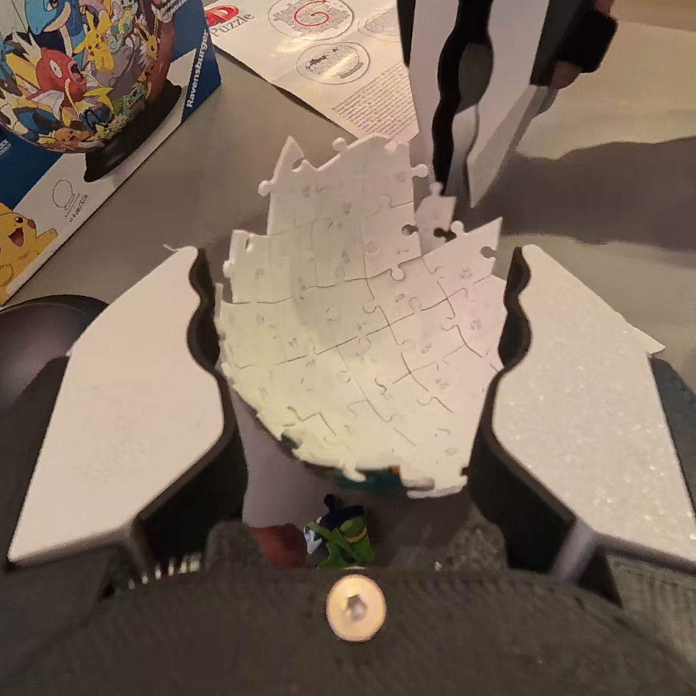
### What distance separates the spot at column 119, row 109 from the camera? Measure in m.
0.234

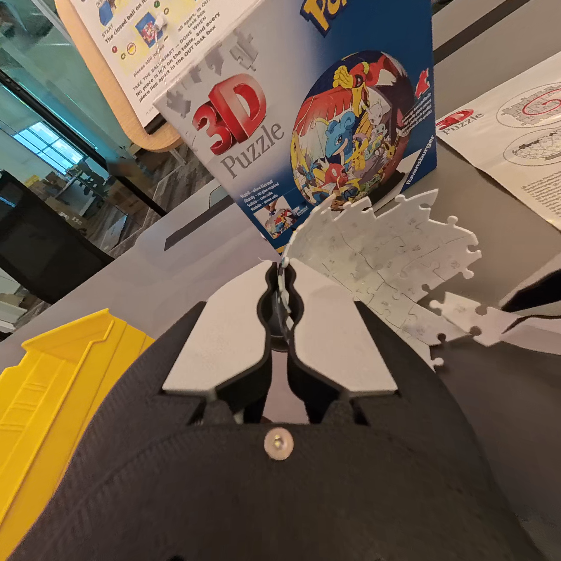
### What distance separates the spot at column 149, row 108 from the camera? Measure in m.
0.253

